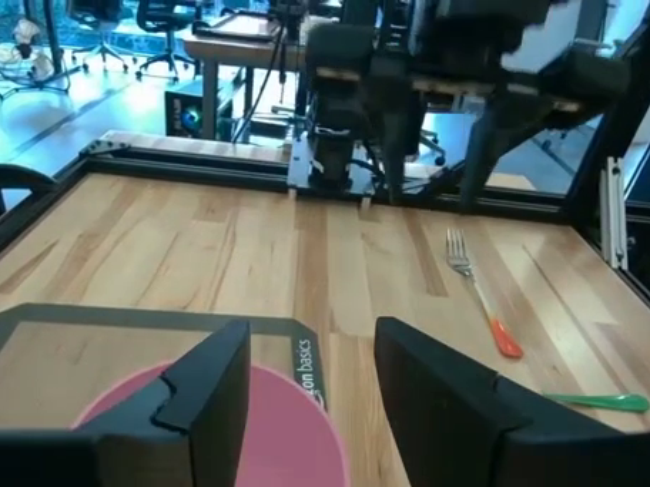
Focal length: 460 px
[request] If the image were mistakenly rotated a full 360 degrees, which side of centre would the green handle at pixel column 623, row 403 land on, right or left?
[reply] Right
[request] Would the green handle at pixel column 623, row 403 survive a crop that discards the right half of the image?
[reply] No
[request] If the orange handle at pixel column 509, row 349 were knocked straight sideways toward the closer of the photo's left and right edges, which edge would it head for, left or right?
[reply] Right
